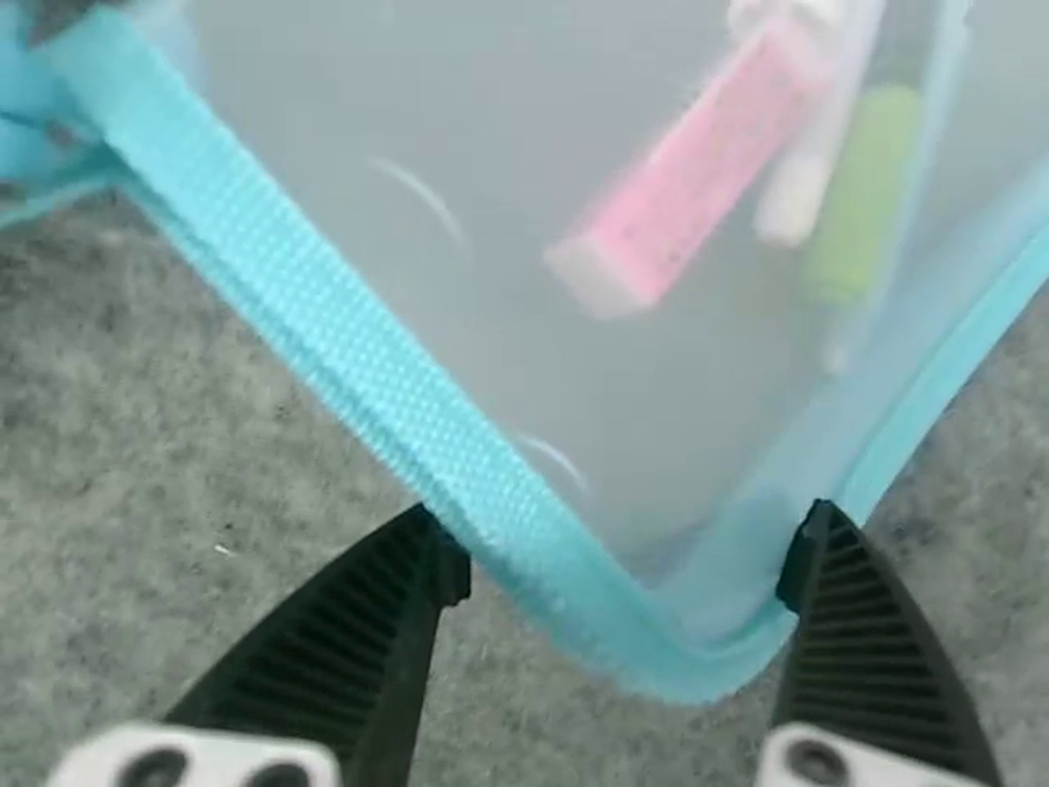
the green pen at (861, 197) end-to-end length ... 5.0 cm.
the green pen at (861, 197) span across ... 1.7 cm.
